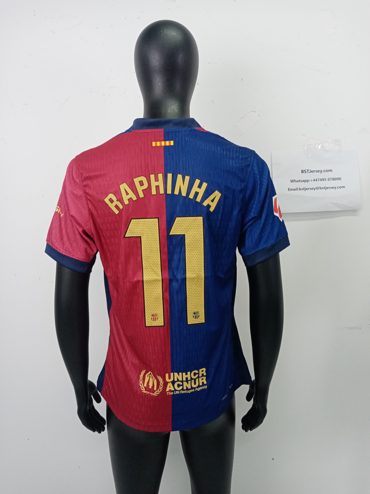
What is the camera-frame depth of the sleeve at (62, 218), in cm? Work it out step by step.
Edges: (73, 160), (52, 258)
Real span across the line of sight ≈ 25.4 cm
Apparent span = sqrt((73 - 52)^2 + (258 - 160)^2) = 100 px
Focal length ≈ 370 px
Depth = focal length * real span / apparent span = 370 * 25.4 / 100 = 94.0 cm
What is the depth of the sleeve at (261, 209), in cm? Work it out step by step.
Edges: (254, 152), (282, 249)
Real span across the line of sight ≈ 25.6 cm
Apparent span = sqrt((282 - 254)^2 + (249 - 152)^2) = 101 px
Depth = focal length * real span / apparent span = 370 * 25.6 / 101 = 93.8 cm
